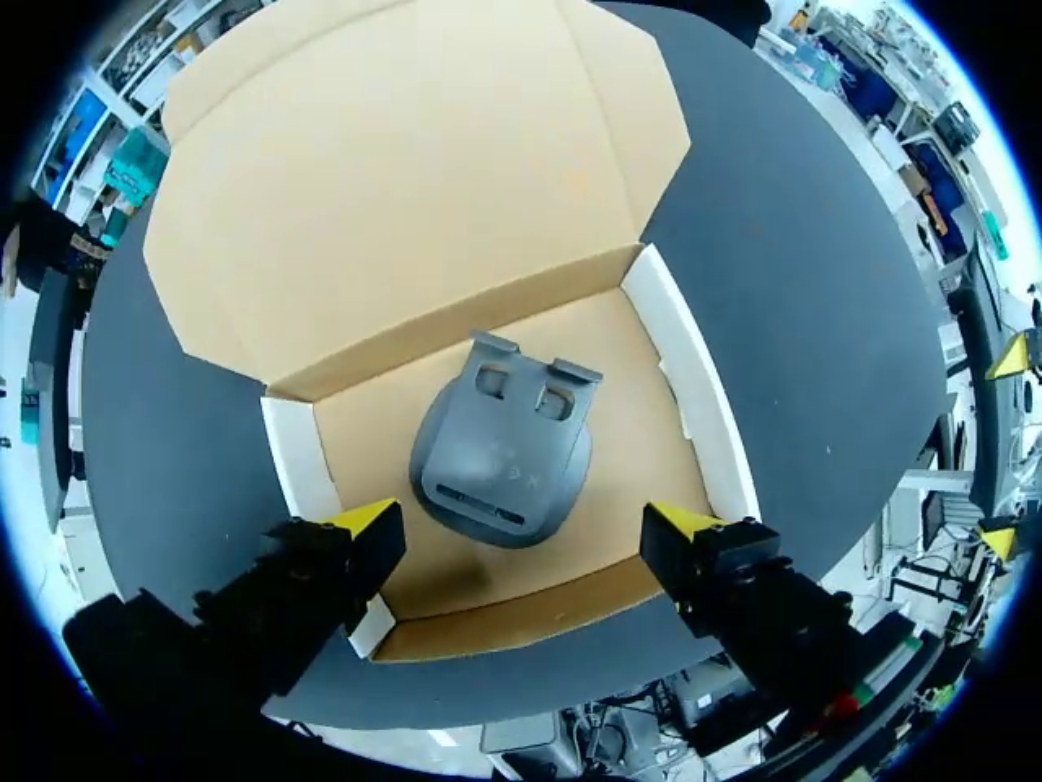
Question: What width must the gripper clear to close on the stand? Tell me briefly.
Answer: Around 8.2 cm across.

Question: Depth reading at the lid? Tell me briefly.
Answer: Its depth is about 10.3 cm.

